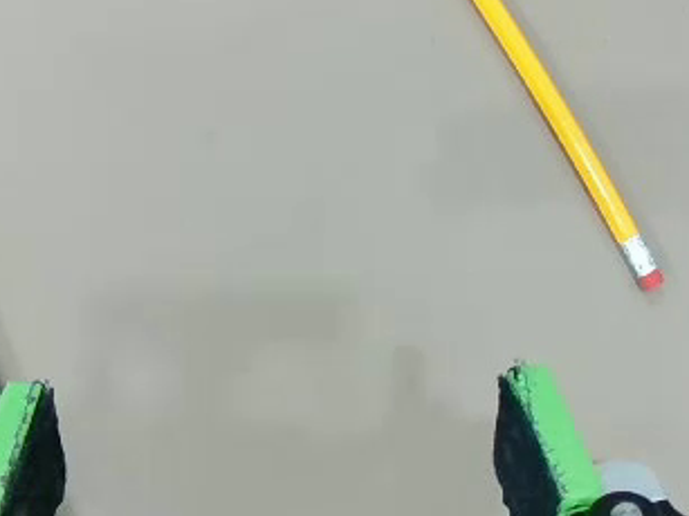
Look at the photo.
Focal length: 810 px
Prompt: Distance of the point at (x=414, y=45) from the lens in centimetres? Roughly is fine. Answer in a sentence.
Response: The photo places the point at (x=414, y=45) at a depth of 25 centimeters.

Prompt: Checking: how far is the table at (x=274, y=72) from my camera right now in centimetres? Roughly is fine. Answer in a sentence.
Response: Along the camera's viewing axis, the table at (x=274, y=72) is 25 centimeters out.

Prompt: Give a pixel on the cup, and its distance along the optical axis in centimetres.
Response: I can't see the cup here.

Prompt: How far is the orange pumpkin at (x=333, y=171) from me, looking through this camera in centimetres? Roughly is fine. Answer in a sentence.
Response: I don't see an orange pumpkin.

